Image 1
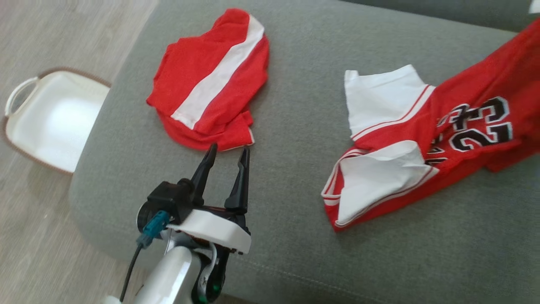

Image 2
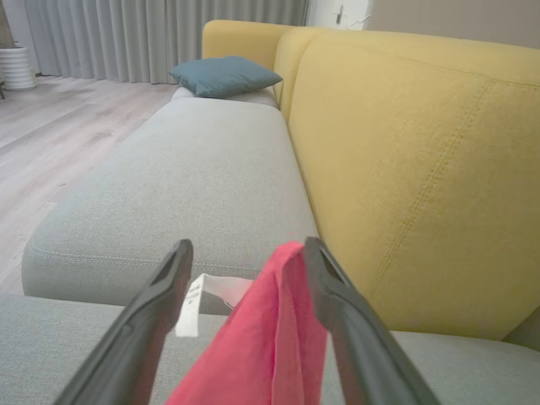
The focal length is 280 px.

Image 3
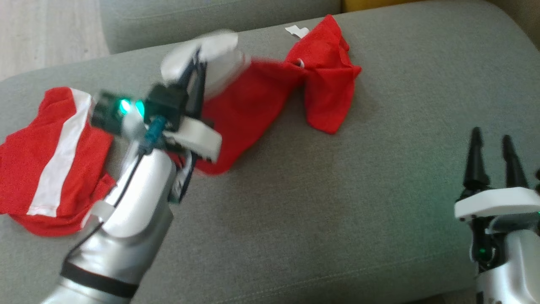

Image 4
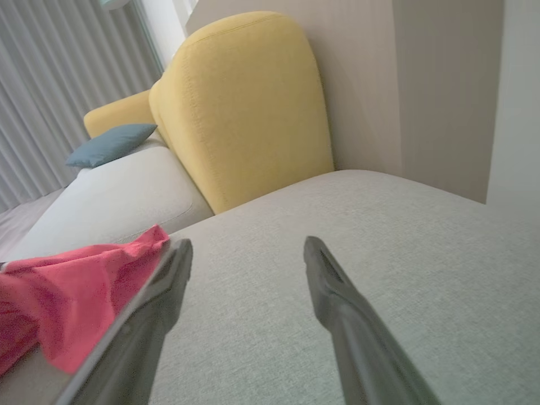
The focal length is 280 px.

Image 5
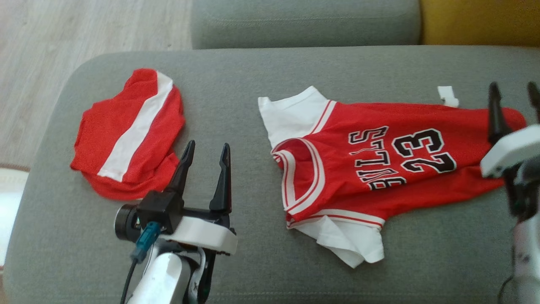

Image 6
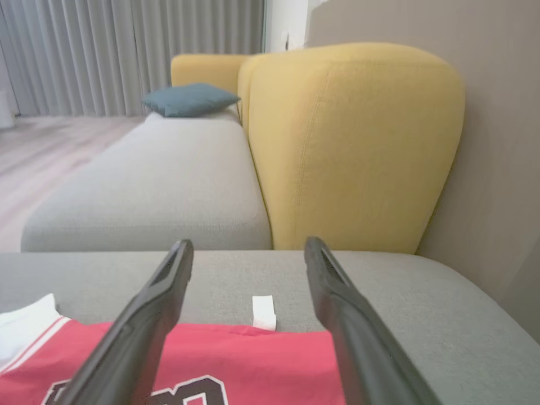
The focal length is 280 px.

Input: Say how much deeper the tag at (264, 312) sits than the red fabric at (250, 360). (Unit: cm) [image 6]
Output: My estimate is 9.0 centimeters.
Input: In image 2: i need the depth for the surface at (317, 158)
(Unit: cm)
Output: Close to 74.6 centimeters.
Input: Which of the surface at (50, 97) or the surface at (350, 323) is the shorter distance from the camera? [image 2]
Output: The surface at (350, 323) is closer to the camera.
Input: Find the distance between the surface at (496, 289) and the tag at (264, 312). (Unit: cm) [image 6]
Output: About 41.0 centimeters, straight-line.
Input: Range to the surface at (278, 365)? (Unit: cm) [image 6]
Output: The camera is 23.1 centimeters from the surface at (278, 365).
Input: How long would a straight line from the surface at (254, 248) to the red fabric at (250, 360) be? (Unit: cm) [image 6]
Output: Best guess: 39.6 centimeters.
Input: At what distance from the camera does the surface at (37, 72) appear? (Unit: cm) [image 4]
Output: The surface at (37, 72) sits about 283.3 centimeters away.
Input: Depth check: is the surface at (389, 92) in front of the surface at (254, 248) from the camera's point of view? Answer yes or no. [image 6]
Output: yes
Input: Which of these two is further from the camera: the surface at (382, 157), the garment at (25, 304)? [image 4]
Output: The surface at (382, 157) is further away.
